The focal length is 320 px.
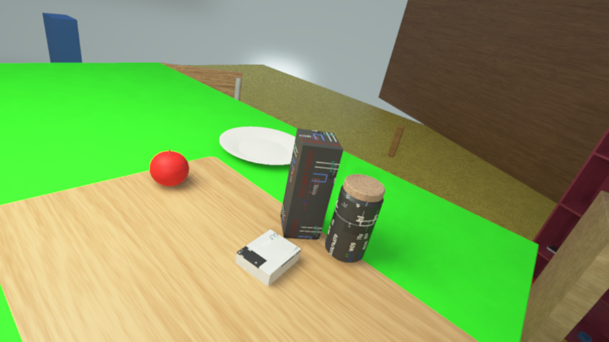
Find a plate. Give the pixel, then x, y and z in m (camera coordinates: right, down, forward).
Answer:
[259,144], at (-0.132, -0.076, 0.937)

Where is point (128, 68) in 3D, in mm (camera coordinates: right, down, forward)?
(-749, -436, 1373)

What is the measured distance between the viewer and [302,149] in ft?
1.685

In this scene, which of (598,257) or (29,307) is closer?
(29,307)

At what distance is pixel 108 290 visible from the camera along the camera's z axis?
17.09 inches

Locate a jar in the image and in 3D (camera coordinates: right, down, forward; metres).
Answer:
[354,217], at (0.081, 0.075, 0.522)

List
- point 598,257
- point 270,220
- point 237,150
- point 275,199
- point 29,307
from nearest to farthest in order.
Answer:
point 29,307 → point 270,220 → point 275,199 → point 237,150 → point 598,257

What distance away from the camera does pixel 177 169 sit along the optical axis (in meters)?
0.641

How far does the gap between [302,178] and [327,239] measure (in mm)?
126

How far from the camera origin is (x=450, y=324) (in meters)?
0.495

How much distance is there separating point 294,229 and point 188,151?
39.8 cm

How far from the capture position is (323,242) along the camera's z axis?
60.9 centimetres

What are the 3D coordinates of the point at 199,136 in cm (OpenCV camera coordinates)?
(-30.0, -10.0, 92.1)

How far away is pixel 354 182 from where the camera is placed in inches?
20.80

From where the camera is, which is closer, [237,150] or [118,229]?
[118,229]

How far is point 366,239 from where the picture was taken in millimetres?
552

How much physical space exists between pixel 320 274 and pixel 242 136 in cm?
54.2

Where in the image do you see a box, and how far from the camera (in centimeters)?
[310,183], 54.7 centimeters

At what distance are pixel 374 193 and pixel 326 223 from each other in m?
0.186

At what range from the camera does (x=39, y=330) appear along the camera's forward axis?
1.223 ft
